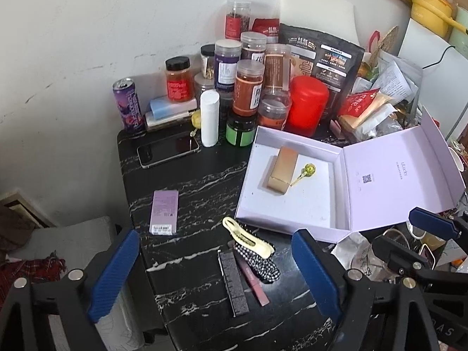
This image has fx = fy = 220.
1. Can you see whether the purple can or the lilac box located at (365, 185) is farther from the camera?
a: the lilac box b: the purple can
b
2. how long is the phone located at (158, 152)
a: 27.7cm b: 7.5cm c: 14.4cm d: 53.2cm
c
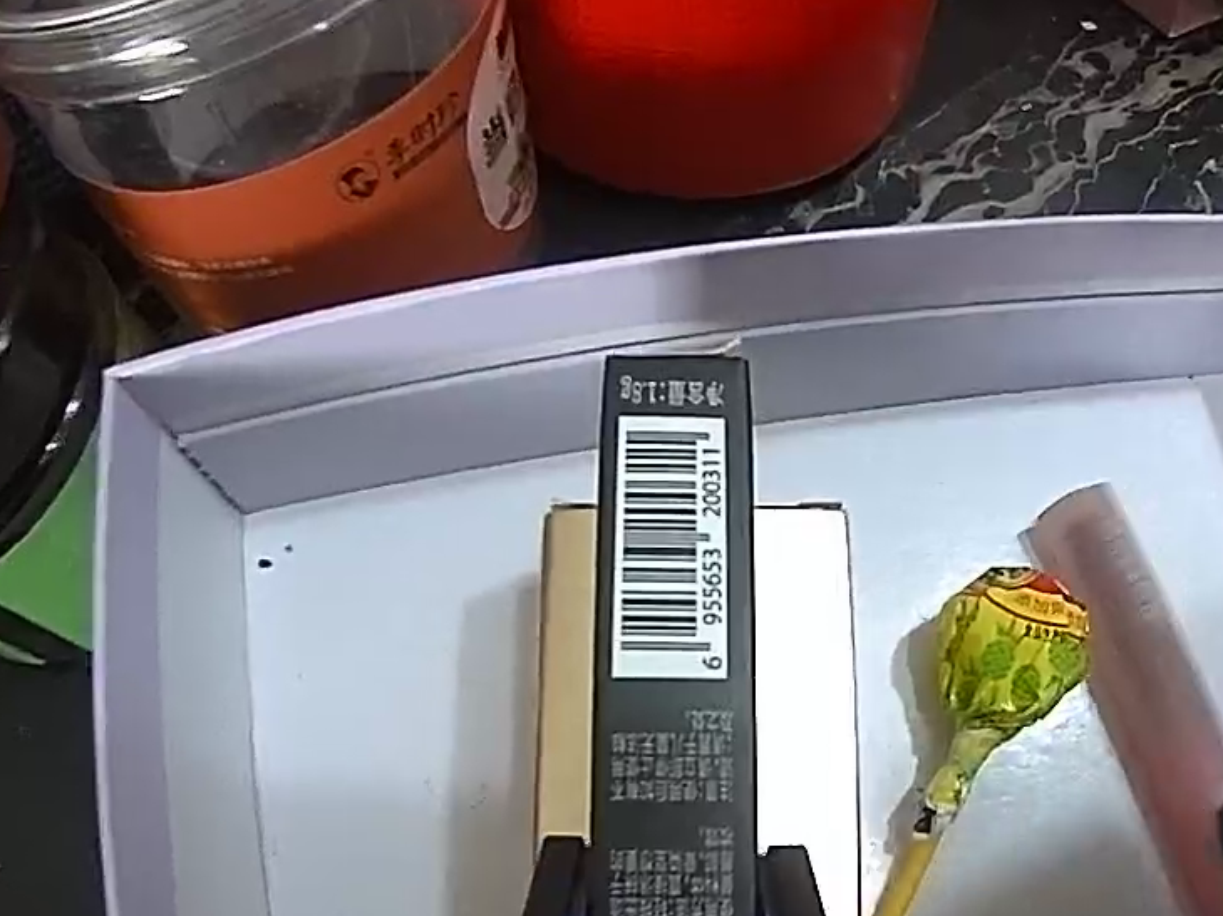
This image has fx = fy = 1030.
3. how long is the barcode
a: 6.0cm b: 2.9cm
b
